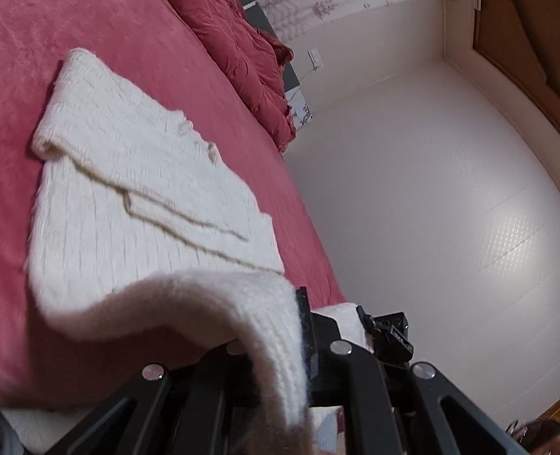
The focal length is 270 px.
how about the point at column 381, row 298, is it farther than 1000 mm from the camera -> Yes.
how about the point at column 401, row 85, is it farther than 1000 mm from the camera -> Yes.
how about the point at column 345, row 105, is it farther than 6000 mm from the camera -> No.
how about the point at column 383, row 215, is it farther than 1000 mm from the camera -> Yes.
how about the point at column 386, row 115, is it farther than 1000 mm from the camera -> Yes.
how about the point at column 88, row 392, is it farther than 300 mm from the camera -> No.
